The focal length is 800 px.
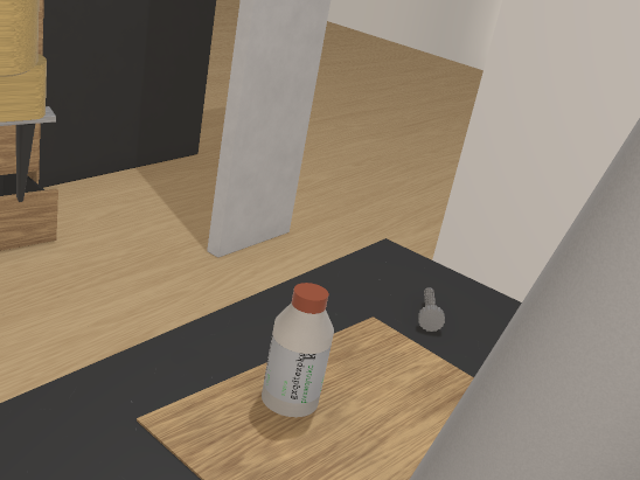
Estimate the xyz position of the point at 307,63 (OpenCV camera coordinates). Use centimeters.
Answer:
(-3.5, -49.8, 227.2)

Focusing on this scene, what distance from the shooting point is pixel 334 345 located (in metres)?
0.828

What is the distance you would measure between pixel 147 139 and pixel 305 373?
88.01 inches

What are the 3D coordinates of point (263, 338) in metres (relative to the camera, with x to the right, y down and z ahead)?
(-0.058, 0.100, 0.819)

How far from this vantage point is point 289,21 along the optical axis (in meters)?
2.135

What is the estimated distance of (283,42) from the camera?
2150mm

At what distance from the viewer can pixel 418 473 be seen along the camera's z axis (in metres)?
0.325

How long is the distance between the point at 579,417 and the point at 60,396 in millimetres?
533

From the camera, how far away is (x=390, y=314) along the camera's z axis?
2.990ft

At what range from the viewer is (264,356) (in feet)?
2.589

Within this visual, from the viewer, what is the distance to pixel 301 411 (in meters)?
0.708

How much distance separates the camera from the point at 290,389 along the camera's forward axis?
0.695 m

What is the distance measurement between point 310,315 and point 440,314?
9.85 inches

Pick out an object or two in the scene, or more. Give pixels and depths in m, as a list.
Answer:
- bottle (299, 353): 0.679 m
- bolt (431, 313): 0.883 m

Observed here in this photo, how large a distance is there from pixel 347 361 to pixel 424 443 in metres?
0.129
